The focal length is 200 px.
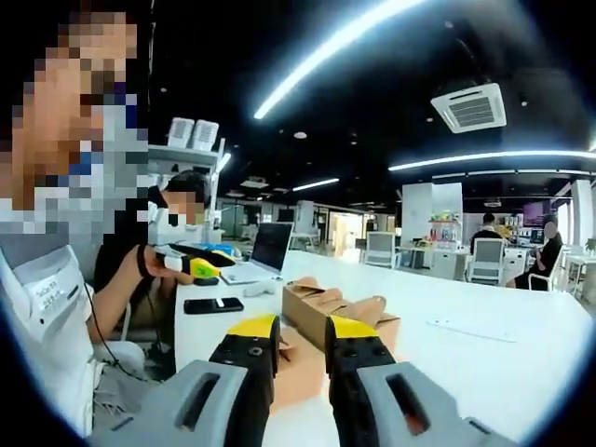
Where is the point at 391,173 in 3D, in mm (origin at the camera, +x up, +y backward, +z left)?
(1383, -4790, -2424)

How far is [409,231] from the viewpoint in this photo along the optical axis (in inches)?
192.47

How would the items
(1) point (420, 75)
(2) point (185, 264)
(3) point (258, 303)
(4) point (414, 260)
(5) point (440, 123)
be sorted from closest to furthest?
(2) point (185, 264) < (3) point (258, 303) < (1) point (420, 75) < (5) point (440, 123) < (4) point (414, 260)

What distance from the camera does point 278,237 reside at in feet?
3.10

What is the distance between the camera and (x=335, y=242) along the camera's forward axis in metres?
5.64

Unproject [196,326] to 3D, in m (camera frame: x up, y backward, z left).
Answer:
(-0.236, -0.363, 0.245)

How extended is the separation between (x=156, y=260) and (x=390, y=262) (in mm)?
2845

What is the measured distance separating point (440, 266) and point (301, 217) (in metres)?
4.00

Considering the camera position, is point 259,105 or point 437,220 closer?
point 259,105

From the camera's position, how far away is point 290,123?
303.2cm

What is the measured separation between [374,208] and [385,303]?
5.86 m

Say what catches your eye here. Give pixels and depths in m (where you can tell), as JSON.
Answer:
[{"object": "boxes", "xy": [343, 313]}, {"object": "black phone", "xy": [214, 305], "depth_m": 0.479}, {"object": "open laptop", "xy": [268, 252], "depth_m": 0.979}]

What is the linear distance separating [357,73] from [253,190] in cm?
475.4

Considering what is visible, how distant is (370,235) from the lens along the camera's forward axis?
9.478 feet

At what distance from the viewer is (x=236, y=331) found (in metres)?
0.08

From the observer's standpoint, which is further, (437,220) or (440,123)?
(437,220)

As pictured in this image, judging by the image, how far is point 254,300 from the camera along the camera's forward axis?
58.6cm

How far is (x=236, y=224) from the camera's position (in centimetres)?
580.6
